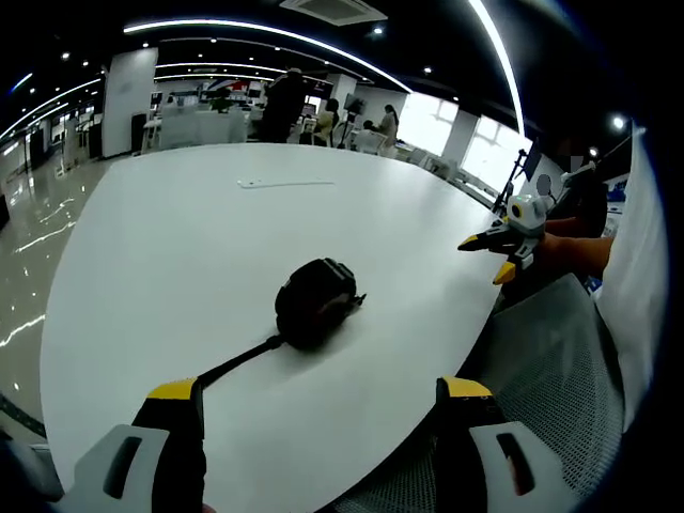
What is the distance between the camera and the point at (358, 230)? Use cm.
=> Somewhere near 45.9 centimeters.
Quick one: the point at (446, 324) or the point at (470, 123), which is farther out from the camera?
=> The point at (470, 123) is the more distant one.
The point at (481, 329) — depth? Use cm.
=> Somewhere near 31.7 centimeters.
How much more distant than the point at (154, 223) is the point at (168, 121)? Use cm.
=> That's about 43.2 centimeters.
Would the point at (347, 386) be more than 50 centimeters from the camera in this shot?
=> no
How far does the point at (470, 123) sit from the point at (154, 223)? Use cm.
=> Approximately 604.9 centimeters.
